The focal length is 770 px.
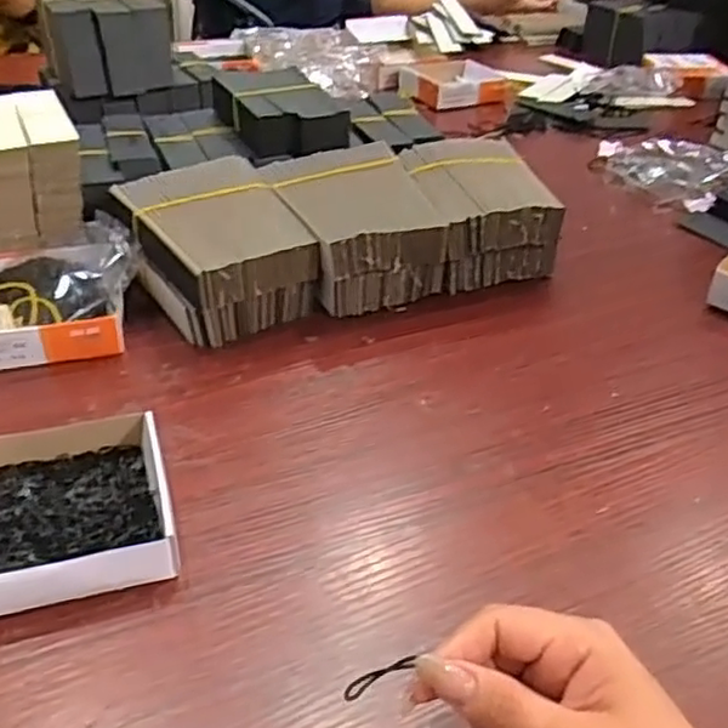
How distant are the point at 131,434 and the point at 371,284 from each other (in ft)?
0.668

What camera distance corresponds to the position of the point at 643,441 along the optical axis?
0.455 meters

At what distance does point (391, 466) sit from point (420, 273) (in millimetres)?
181

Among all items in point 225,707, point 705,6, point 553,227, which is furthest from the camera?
point 705,6

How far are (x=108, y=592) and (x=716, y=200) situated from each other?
2.039ft

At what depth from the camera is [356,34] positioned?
43.27 inches

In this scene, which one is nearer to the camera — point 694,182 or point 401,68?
point 694,182

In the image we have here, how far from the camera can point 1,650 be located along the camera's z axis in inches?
12.93

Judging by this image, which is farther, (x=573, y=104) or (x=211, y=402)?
(x=573, y=104)

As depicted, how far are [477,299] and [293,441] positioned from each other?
0.219 m

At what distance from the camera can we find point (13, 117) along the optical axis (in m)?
0.576

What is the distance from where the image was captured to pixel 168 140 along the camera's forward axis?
2.100ft

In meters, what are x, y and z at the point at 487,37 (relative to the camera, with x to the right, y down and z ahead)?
(0.193, -0.513, 1.201)

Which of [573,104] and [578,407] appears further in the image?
[573,104]

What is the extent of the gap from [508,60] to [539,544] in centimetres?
105.1

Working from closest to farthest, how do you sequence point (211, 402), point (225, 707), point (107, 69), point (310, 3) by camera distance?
point (225, 707), point (211, 402), point (107, 69), point (310, 3)

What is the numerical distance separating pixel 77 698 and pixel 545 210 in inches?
16.94

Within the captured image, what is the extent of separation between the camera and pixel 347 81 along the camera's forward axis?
0.931 meters

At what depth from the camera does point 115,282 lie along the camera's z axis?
0.528 m

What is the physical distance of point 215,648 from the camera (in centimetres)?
33.4

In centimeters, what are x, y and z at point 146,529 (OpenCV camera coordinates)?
(-10.6, 8.0, 37.1)

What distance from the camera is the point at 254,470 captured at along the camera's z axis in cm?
42.9

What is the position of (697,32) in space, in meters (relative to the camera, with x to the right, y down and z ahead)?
(0.498, -0.497, 1.146)
